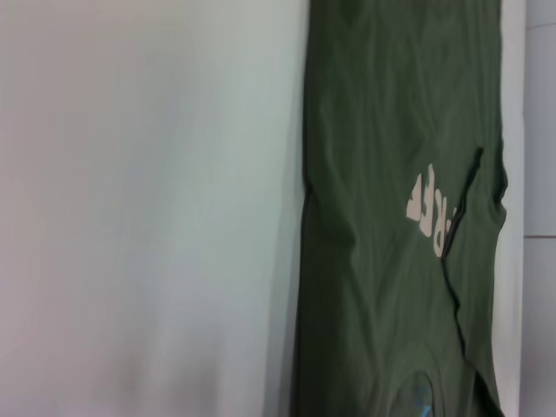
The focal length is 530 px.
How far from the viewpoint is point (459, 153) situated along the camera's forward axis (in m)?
0.452

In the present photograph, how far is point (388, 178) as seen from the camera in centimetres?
29.3

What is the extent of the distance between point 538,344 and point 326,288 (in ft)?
2.433

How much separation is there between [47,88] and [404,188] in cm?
24.1

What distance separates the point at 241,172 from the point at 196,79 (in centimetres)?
3.5

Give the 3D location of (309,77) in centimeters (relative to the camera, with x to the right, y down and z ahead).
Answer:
(1.5, -5.5, 21.9)

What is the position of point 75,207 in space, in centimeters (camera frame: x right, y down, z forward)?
(-4.5, -0.1, 12.1)

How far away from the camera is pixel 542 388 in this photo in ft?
2.643

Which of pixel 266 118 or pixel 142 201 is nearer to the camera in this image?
pixel 142 201

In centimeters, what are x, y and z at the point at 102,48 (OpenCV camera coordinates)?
(-4.1, -4.0, 12.9)

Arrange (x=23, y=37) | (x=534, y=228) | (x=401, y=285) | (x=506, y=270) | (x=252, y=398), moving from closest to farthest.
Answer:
(x=23, y=37) < (x=252, y=398) < (x=401, y=285) < (x=506, y=270) < (x=534, y=228)

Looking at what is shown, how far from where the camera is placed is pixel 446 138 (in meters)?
0.415

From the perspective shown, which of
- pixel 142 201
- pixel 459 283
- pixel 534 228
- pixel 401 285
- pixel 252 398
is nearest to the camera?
pixel 142 201

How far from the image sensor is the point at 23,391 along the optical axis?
0.110 m

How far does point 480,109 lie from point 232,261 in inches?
17.21

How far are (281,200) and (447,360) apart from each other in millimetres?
275

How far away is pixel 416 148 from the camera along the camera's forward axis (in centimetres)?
33.3

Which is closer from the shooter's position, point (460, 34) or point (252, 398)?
point (252, 398)

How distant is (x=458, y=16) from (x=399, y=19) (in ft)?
0.574

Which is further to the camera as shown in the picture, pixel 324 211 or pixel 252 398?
pixel 324 211

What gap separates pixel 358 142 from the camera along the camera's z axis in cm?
24.9

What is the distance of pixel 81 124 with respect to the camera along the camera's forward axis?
123mm

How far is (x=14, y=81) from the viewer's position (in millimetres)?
109
